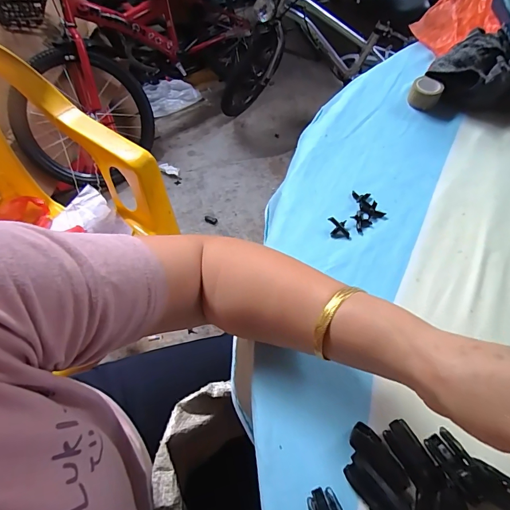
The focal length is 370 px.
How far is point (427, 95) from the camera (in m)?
0.459
